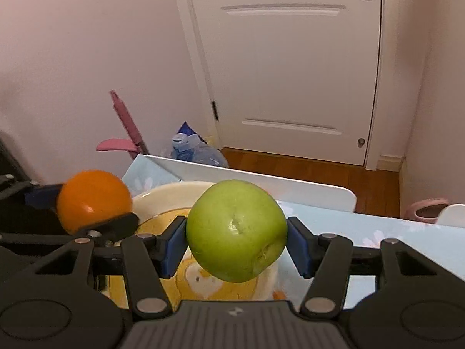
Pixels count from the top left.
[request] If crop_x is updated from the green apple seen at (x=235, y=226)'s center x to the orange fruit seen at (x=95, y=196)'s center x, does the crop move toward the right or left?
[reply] Left.
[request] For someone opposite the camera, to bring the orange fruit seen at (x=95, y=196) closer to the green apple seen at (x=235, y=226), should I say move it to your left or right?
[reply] Left.
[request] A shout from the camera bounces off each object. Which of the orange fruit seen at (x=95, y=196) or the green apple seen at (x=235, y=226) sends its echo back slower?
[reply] The orange fruit.
